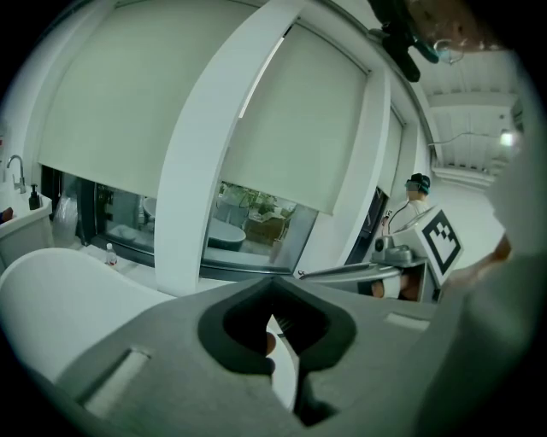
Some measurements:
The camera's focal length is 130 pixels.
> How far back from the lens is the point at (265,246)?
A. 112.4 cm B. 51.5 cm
A.
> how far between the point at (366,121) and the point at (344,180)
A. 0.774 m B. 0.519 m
B.
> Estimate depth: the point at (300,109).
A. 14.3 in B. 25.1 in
B.
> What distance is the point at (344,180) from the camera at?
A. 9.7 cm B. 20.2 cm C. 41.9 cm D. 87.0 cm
D.
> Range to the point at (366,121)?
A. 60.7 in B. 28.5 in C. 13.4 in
B.
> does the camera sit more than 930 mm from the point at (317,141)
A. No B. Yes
A.
